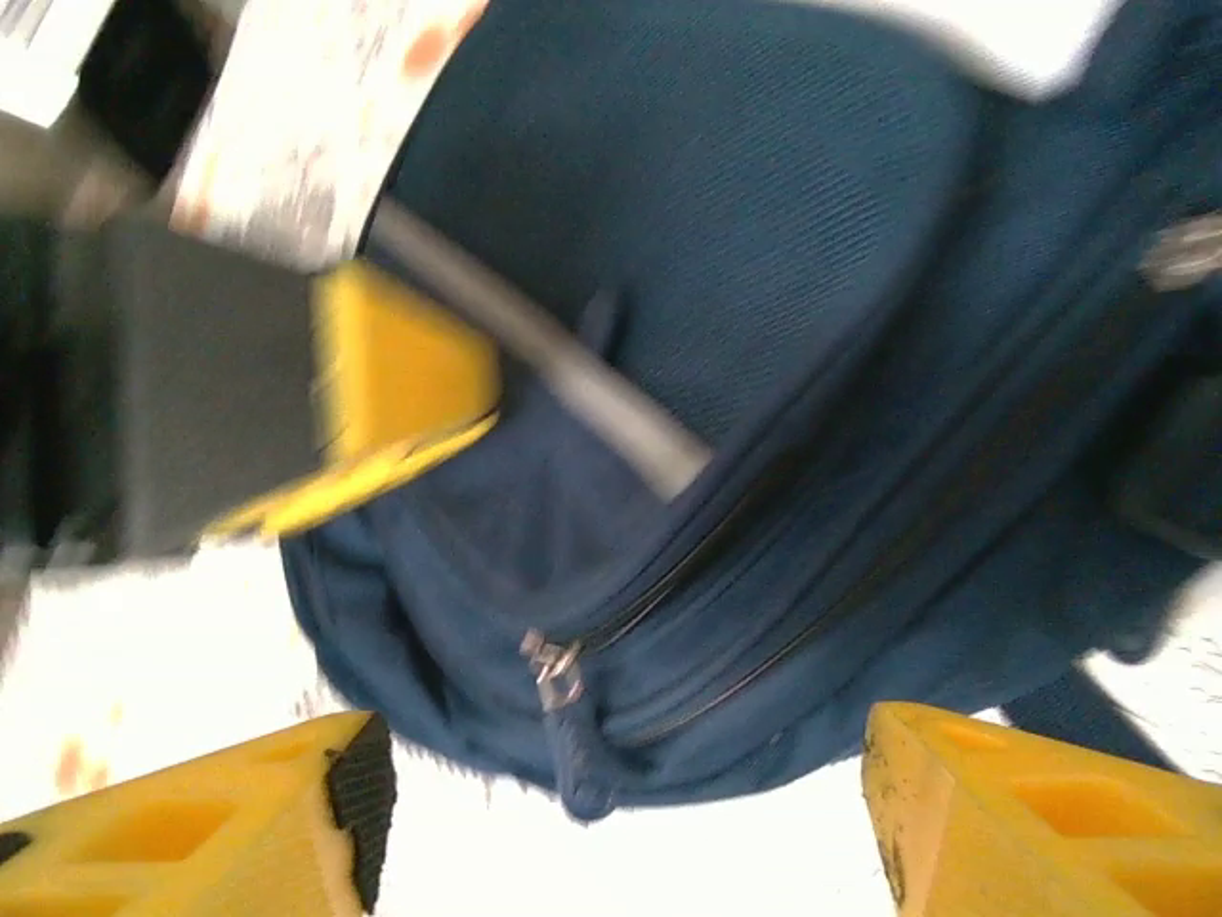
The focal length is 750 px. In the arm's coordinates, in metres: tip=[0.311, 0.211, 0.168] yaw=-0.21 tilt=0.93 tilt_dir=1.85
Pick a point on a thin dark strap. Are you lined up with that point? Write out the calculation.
Thin dark strap: pixel (1072, 711)
Where the gripper would land if lowered straight down: (840, 733)
Gap right in the image ≈ 0.043 m
Gap up in the image ≈ 0.004 m
Image right, in the arm's axes = (cos(yaw), sin(yaw)) = (cos(-0.21), sin(-0.21)) = (0.978, -0.208)
Image up, in the arm's axes = (-sin(yaw), cos(yaw)) = (0.208, 0.978)
Move = gap right * image right + gap up * image up = 0.043 * (0.978, -0.208) + 0.004 * (0.208, 0.978) = (0.043, -0.005) m
Target = tip + move = (0.311, 0.211) + (0.043, -0.005) = (0.354, 0.206) m
Length of the move = sqrt(0.043^2 + (-0.005)^2) = 0.043 m
Lined up (within 0.02 m)? 0.043 >= 0.02, so no
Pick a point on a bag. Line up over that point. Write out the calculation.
Bag: pixel (923, 297)
Where the gripper would land if lowered straight down: (840, 733)
Gap right in the image ≈ 0.037 m
Gap up in the image ≈ 0.080 m
Image right, in the arm's axes = (cos(yaw), sin(yaw)) = (cos(-0.21), sin(-0.21)) = (0.978, -0.208)
Image up, in the arm's axes = (-sin(yaw), cos(yaw)) = (0.208, 0.978)
Move = gap right * image right + gap up * image up = 0.037 * (0.978, -0.208) + 0.080 * (0.208, 0.978) = (0.053, 0.071) m
Target = tip + move = (0.311, 0.211) + (0.053, 0.071) = (0.364, 0.282) m
Length of the move = sqrt(0.053^2 + 0.071^2) = 0.089 m
Lined up before moving (within 0.02 m)? 0.089 >= 0.02, so no
